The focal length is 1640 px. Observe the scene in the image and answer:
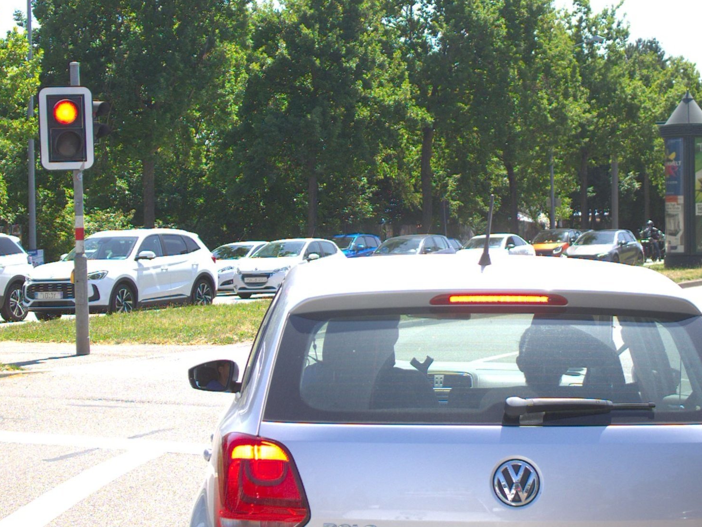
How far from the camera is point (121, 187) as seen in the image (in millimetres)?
47969

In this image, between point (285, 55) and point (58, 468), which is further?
point (285, 55)

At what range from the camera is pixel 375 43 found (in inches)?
2148

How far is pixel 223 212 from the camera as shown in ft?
199

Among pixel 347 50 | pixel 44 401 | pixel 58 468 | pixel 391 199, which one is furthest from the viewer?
pixel 391 199

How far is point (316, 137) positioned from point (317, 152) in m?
1.29

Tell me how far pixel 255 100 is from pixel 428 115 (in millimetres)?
10811

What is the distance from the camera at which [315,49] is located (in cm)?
5393

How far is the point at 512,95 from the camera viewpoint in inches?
2369

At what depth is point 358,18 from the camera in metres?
55.7

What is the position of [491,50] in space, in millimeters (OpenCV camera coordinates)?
(5191, -7844, 60882)

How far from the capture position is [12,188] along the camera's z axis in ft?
160

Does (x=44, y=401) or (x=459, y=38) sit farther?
(x=459, y=38)

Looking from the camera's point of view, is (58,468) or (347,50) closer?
(58,468)

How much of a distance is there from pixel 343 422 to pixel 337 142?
166 feet

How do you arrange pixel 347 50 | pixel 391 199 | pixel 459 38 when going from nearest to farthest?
pixel 347 50 → pixel 459 38 → pixel 391 199

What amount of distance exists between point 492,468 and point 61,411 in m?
10.7

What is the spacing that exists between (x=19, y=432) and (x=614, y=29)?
230 ft

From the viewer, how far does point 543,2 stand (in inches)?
2403

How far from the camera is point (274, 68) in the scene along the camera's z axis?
53.7 m

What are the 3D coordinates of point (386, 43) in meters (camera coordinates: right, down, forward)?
(1.17, -7.25, 54.47)

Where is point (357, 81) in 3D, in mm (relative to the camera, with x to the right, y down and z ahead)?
(221, -5972, 54021)

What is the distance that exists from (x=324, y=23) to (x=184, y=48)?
1025 centimetres
